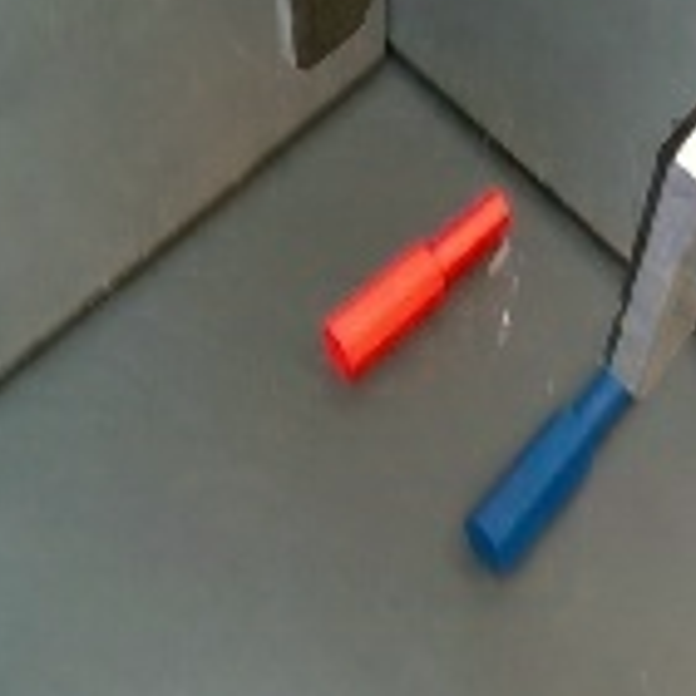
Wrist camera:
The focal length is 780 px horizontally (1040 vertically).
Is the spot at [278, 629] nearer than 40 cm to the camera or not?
yes

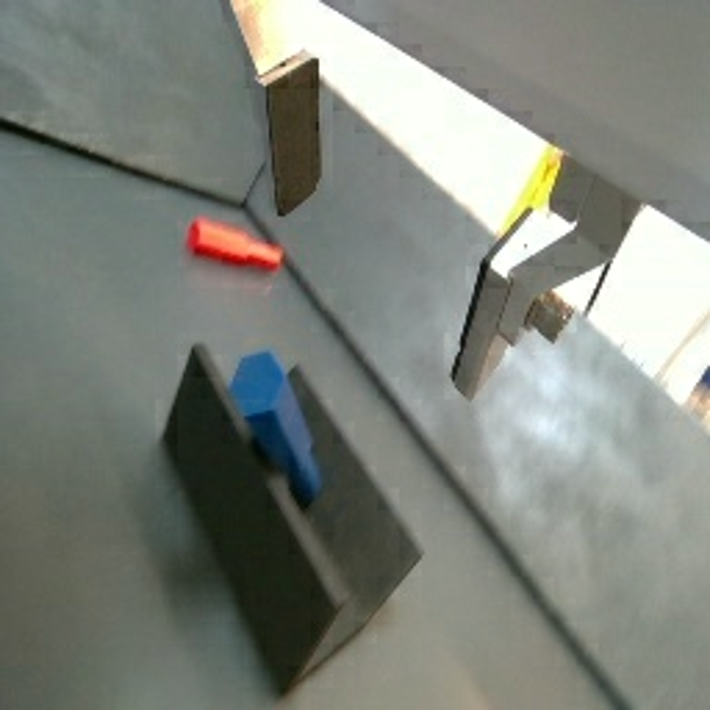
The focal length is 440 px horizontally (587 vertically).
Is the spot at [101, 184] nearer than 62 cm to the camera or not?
yes

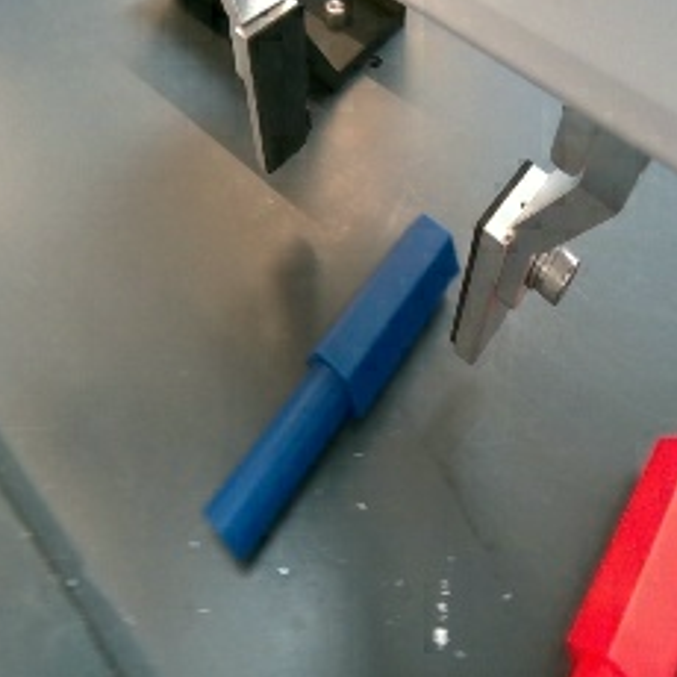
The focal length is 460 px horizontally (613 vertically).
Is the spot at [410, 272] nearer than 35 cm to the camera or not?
yes

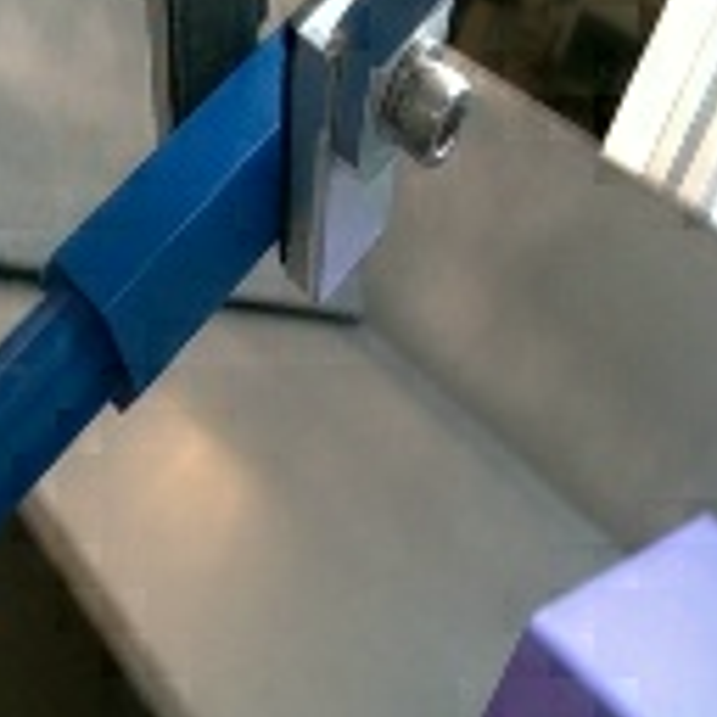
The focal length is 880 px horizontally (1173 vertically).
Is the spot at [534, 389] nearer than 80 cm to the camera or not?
yes

